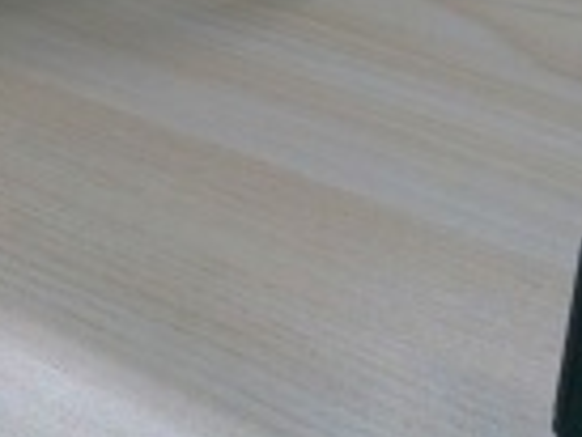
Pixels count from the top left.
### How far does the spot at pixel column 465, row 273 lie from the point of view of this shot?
0.155 m

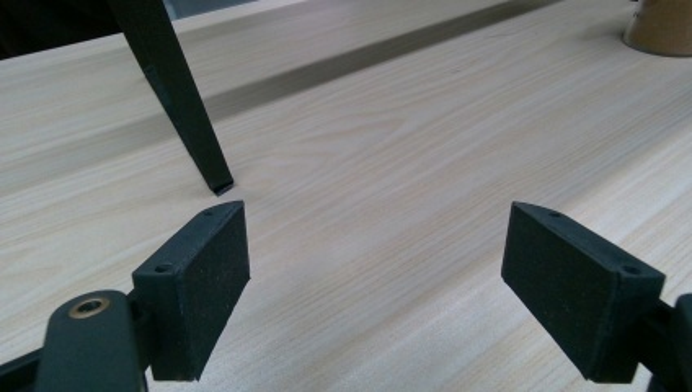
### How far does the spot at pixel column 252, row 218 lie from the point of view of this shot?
0.231 m

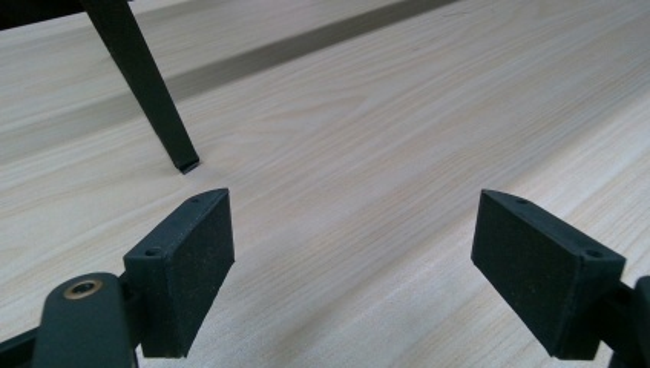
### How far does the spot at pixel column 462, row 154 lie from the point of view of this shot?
0.243 m

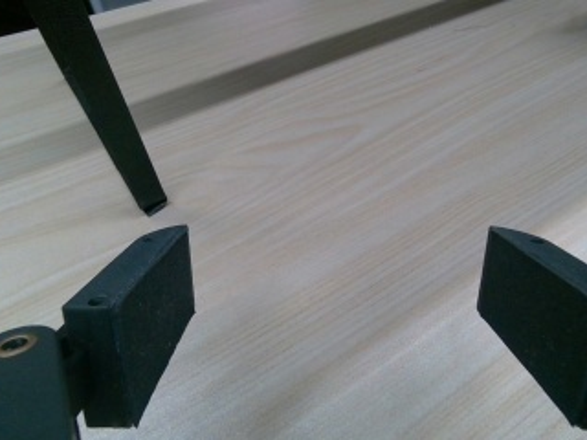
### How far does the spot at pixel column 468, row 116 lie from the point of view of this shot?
0.302 m

